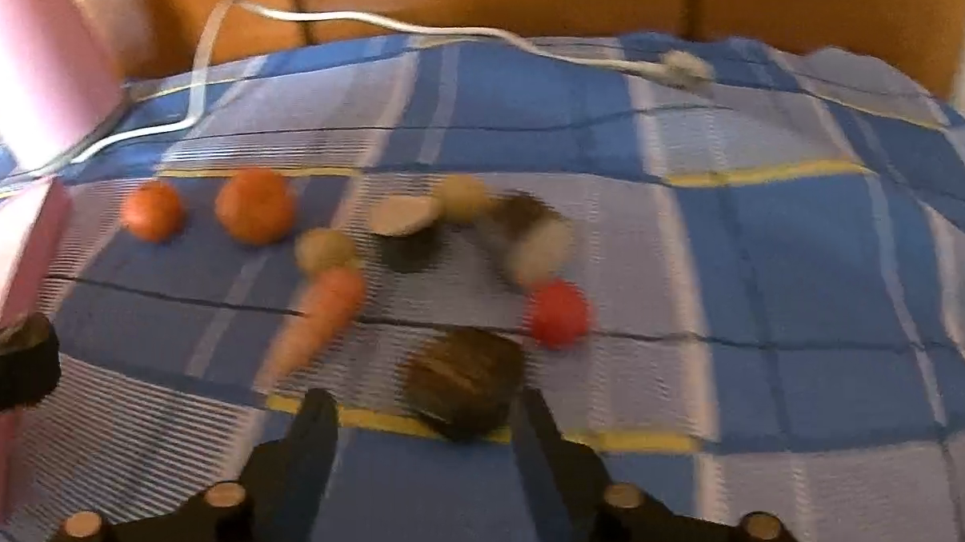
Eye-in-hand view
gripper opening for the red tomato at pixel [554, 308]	2.4 cm
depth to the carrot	20.4 cm
